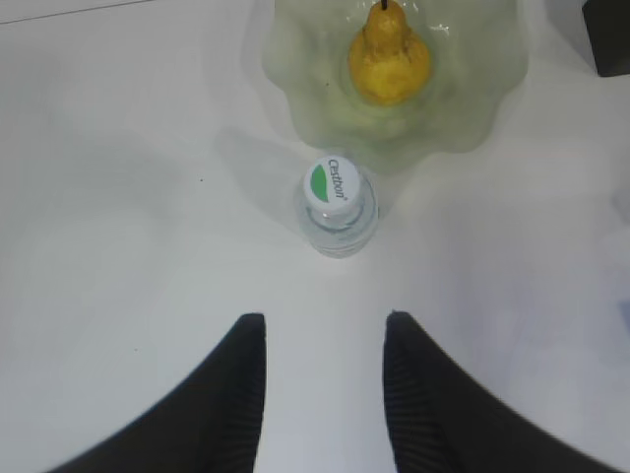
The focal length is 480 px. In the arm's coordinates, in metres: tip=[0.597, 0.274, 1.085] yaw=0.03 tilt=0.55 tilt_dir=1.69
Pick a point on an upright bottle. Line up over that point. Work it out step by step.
Upright bottle: at (337, 211)
Going straight down, the gripper lands at: (338, 317)
Error right in the image ≈ 0.002 m
Error up in the image ≈ 0.060 m
Image right, in the arm's axes = (cos(yaw), sin(yaw)) = (cos(0.03), sin(0.03)) = (1.000, 0.030)
Image up, in the arm's axes = (-sin(yaw), cos(yaw)) = (-0.030, 1.000)
Move = error right × image right + error up × image up = 0.002 × (1.000, 0.030) + 0.060 × (-0.030, 1.000) = (0.000, 0.060) m
Target = tip + move = (0.597, 0.274) + (0.000, 0.060) = (0.597, 0.334) m
Length of the move = √(0.000² + 0.060²) = 0.060 m
Lined up before the move (within 0.02 m)? 0.060 ≥ 0.02, so no
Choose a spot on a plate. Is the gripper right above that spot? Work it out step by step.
Plate: at (296, 99)
Going straight down, the gripper lands at: (338, 317)
Error right in the image ≈ -0.036 m
Error up in the image ≈ 0.190 m
Image right, in the arm's axes = (cos(yaw), sin(yaw)) = (cos(0.03), sin(0.03)) = (1.000, 0.030)
Image up, in the arm's axes = (-sin(yaw), cos(yaw)) = (-0.030, 1.000)
Move = error right × image right + error up × image up = -0.036 × (1.000, 0.030) + 0.190 × (-0.030, 1.000) = (-0.042, 0.189) m
Target = tip + move = (0.597, 0.274) + (-0.042, 0.189) = (0.555, 0.463) m
Length of the move = √((-0.042)² + 0.189²) = 0.194 m
Lined up (within 0.02 m)? 0.194 ≥ 0.02, so no
